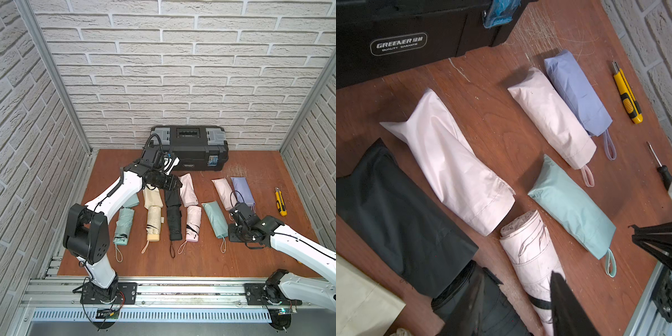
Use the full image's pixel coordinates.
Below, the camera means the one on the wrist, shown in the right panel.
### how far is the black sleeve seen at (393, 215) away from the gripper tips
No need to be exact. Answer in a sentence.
From the end effector fingertips to the black sleeve seen at (393, 215) it is 0.17m.

